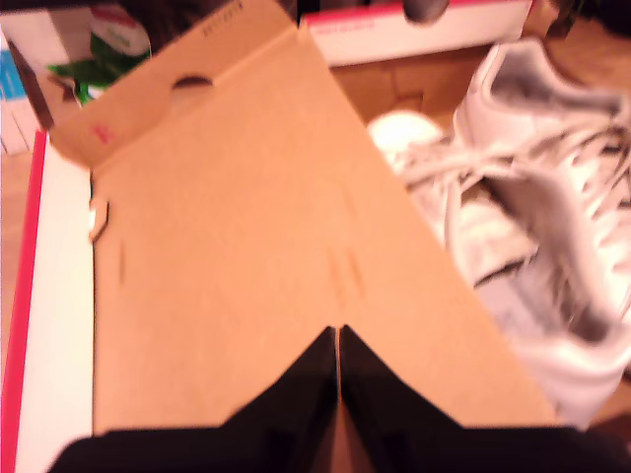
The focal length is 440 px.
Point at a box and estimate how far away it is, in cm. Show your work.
Position in the image: (254, 221)
Edge pixels: (92, 407), (409, 202)
Apparent size = sqrt((409 - 92)^2 + (407 - 202)^2) = 378 px
Physical size: about 19.6 cm
Depth = focal length * physical size / apparent size = 440 * 19.6 / 378 = 22.8 cm
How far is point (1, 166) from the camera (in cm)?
39.2
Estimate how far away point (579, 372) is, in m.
0.181
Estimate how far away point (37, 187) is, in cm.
30.2
